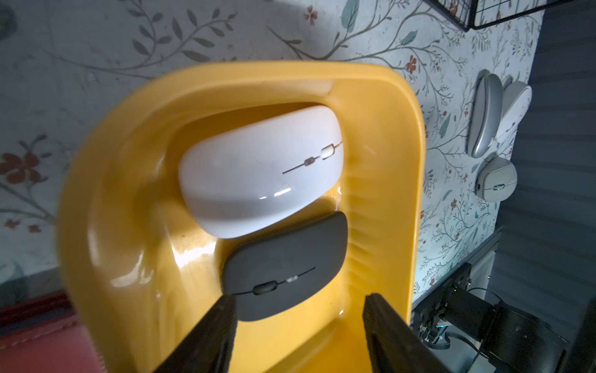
By how much should the gripper move forward to bring its tips level with the white mouse seen at x=253, y=174 in cm? Use a full sentence.
The along-axis distance from the fingertips to the white mouse seen at x=253, y=174 works out to 3.9 centimeters.
What would it take, sideways and vertically, for the arm to point at the white mouse seen at x=253, y=174 in cm? Use a full sentence.
The alignment correction needed for the white mouse seen at x=253, y=174 in the gripper frame is 2.3 centimeters left and 4.3 centimeters up.
You're trying to reach the matte black mouse seen at x=278, y=268. Move left or right? Use a full sentence.
Horizontally, the matte black mouse seen at x=278, y=268 is offset from the gripper to the left.
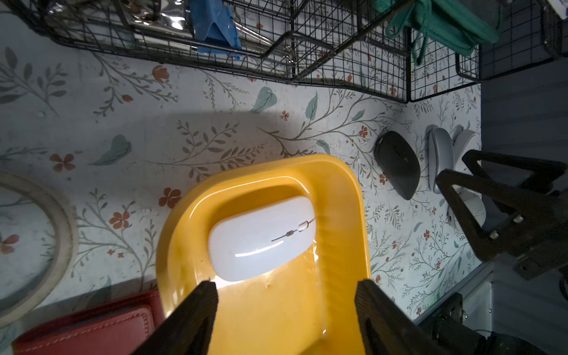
By how much should the gripper move forward to bring its tips level with the white mouse seen at x=259, y=239 in cm? Use a full sentence.
The along-axis distance from the fingertips to the white mouse seen at x=259, y=239 works out to 6.9 centimeters.
You're trying to reach the white mouse seen at x=259, y=239. Move left or right? Use a full sentence.
Horizontally, the white mouse seen at x=259, y=239 is offset from the gripper to the left.
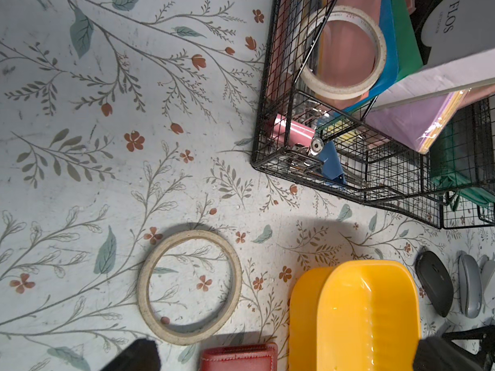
By how much should the gripper move forward to bring its tips level with the black mouse seen at x=431, y=270 in cm? Use a full sentence.
The along-axis distance from the fingertips to the black mouse seen at x=431, y=270 works out to 28.2 centimeters.
You're trying to reach the black mouse seen at x=431, y=270. Move left or right? Use a full sentence.
Horizontally, the black mouse seen at x=431, y=270 is offset from the gripper to the right.
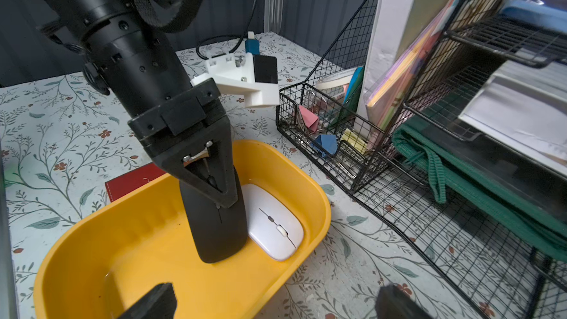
By how much should the gripper move forward to bring its tips level with the white mouse seen at x=273, y=226 in cm? Use a full sentence.
The along-axis distance from the fingertips to the white mouse seen at x=273, y=226 works out to 13.6 centimeters.
